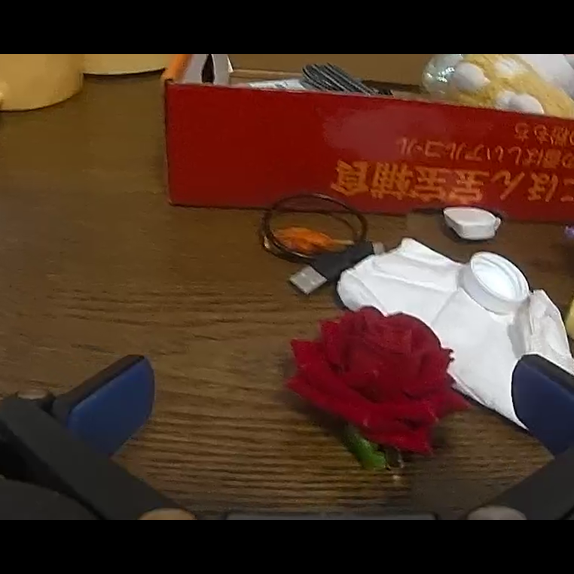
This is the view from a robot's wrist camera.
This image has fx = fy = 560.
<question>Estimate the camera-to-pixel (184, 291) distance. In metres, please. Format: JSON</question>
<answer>{"result_m": 0.248}</answer>
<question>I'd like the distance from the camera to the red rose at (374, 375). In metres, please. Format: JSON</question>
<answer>{"result_m": 0.175}</answer>
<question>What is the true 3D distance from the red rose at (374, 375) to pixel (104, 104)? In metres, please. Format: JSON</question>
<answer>{"result_m": 0.339}</answer>
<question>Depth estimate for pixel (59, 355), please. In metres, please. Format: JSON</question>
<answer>{"result_m": 0.212}</answer>
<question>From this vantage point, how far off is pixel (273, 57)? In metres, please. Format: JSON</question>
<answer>{"result_m": 0.463}</answer>
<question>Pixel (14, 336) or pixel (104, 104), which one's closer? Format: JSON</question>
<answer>{"result": "pixel (14, 336)"}</answer>
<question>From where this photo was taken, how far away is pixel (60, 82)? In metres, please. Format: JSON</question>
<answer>{"result_m": 0.404}</answer>
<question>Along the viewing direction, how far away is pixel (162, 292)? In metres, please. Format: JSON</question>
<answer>{"result_m": 0.246}</answer>
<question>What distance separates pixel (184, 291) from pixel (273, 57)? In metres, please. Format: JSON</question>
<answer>{"result_m": 0.296}</answer>
